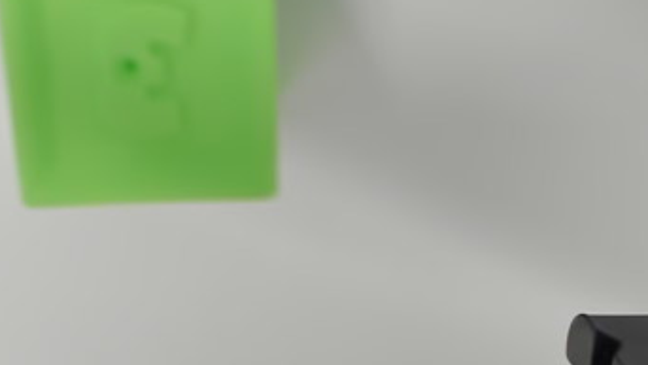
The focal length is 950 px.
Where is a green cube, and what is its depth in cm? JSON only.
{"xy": [138, 12], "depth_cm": 18.8}
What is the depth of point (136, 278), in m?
0.258
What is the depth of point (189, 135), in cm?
19.4
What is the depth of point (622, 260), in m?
0.255
